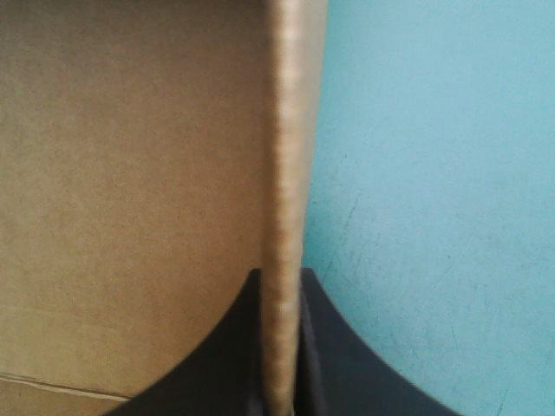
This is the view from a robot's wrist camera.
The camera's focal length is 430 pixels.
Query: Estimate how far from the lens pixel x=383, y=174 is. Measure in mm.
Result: 347 millimeters
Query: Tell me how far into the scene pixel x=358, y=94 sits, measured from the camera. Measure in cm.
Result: 36.6 centimeters
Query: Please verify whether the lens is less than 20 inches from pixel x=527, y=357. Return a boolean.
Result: True
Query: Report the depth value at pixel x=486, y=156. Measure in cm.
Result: 34.1 centimeters
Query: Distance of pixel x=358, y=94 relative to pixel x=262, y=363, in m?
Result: 0.318 meters
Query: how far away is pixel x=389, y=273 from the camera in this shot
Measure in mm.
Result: 326 millimeters
